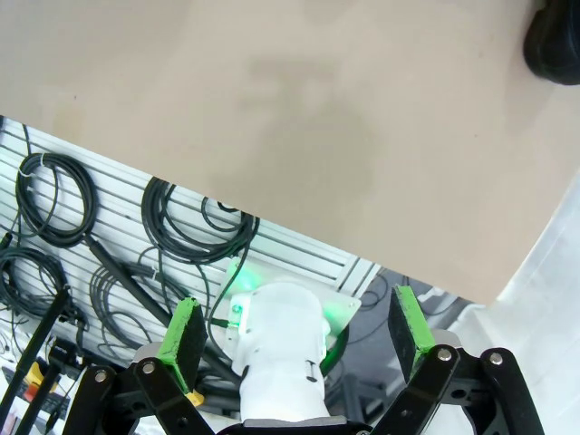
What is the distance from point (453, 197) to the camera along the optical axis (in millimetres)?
335

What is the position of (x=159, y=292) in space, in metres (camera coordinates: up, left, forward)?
(-0.118, 0.238, 0.553)

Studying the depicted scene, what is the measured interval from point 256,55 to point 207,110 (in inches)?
2.72

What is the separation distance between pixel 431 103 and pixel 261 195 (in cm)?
19.8

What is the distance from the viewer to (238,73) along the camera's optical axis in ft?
0.92

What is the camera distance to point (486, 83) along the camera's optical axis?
0.28 m

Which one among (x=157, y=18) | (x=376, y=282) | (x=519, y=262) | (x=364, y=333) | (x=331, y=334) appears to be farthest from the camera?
(x=364, y=333)

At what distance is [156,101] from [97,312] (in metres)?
0.49

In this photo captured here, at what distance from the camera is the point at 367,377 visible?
179.6 centimetres

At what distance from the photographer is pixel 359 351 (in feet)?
5.56

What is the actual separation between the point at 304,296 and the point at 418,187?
28.6 centimetres

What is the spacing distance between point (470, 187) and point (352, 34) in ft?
0.68

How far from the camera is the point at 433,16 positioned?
0.828 ft

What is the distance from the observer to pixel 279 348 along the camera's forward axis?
43.8cm

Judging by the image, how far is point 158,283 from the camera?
547mm

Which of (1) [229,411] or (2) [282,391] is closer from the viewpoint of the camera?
(2) [282,391]

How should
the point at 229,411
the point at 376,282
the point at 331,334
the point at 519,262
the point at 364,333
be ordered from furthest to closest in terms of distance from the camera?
1. the point at 364,333
2. the point at 376,282
3. the point at 229,411
4. the point at 331,334
5. the point at 519,262

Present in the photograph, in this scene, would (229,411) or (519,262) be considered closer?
(519,262)

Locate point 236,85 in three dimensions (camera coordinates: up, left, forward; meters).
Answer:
(0.132, 0.050, 0.285)

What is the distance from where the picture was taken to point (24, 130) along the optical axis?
0.42 m

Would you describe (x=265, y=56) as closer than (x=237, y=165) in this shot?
Yes

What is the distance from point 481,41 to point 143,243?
56.0 cm

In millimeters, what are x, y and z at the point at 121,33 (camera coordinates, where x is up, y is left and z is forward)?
(190, 167, 255)
